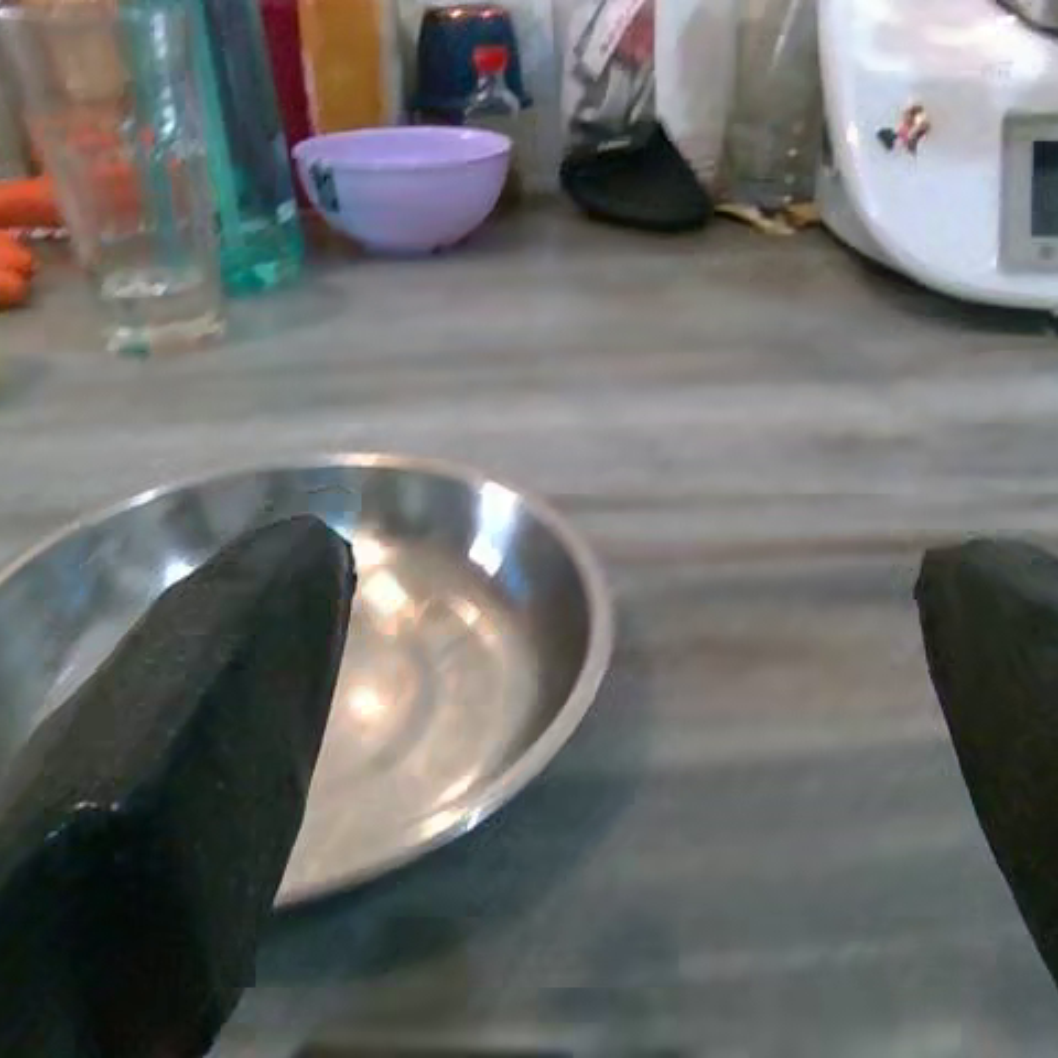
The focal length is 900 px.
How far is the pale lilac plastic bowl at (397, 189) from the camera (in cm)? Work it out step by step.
Real span ≈ 12.0 cm
Edge pixels: (307, 189), (499, 189)
Span in pixels = 499 - 307 = 192 px
Distance = focal length * real span / span in pixels = 900 * 12.0 / 192 = 56.2 cm
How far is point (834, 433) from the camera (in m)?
0.357
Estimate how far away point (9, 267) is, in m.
0.510
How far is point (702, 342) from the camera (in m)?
0.446
